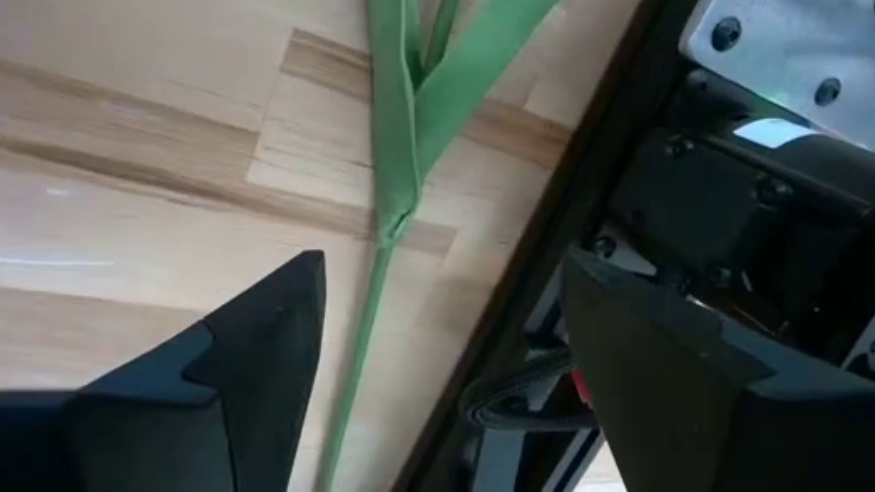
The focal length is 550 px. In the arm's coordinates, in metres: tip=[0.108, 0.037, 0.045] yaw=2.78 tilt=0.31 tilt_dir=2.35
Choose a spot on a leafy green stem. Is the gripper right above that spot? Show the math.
Leafy green stem: pixel (395, 174)
Spot straight below the gripper: (392, 170)
Offset right in the picture ≈ 0.001 m
Offset up in the picture ≈ -0.002 m
Picture right, in the arm's axes = (cos(yaw), sin(yaw)) = (cos(2.78), sin(2.78)) = (-0.935, 0.354)
Picture up, in the arm's axes = (-sin(yaw), cos(yaw)) = (-0.354, -0.935)
Move = offset right × picture right + offset up × picture up = 0.001 × (-0.935, 0.354) + (-0.002) × (-0.354, -0.935) = (0.000, 0.002) m
Target = tip + move = (0.108, 0.037) + (0.000, 0.002) = (0.108, 0.039) m
Length of the move = √(0.000² + 0.002²) = 0.002 m
Lined up (within 0.02 m)? 0.002 < 0.02, so yes
